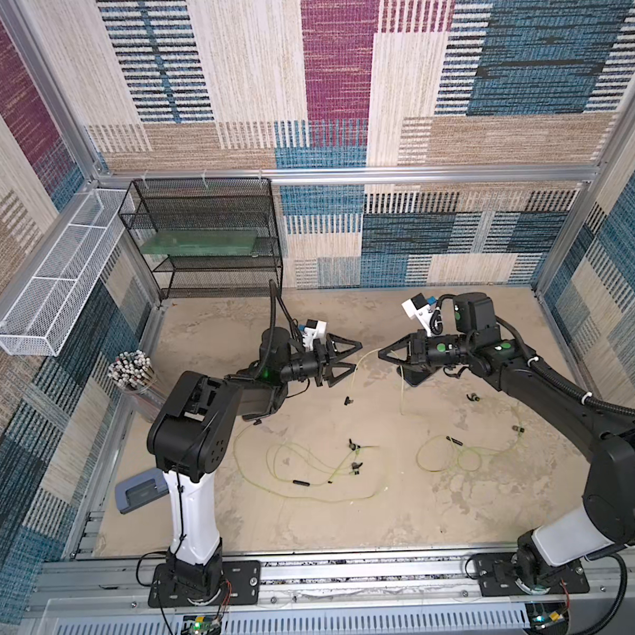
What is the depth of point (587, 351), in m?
1.066
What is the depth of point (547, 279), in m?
1.228
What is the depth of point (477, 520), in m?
0.822
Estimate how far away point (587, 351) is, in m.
1.065
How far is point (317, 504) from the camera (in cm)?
84.6
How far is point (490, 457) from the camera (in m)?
0.902
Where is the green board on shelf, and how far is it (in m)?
(170, 242), 0.996 m
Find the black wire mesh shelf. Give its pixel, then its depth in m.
(214, 234), 1.091 m
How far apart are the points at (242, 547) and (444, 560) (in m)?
0.400
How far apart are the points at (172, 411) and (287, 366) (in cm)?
31.0
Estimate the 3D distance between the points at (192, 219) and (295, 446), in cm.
65.7
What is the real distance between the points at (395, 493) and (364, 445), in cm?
12.2
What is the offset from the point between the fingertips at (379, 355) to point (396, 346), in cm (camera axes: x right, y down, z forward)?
3.1, -1.9, -2.1
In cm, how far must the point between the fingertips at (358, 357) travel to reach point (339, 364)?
5.7
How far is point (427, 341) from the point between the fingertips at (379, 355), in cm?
10.4
